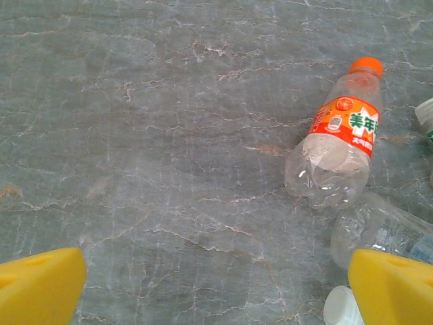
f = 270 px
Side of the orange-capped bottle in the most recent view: right.
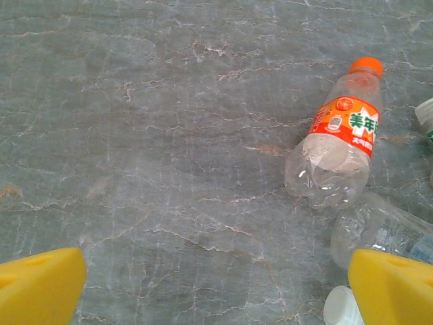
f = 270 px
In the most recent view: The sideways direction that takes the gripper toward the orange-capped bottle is right.
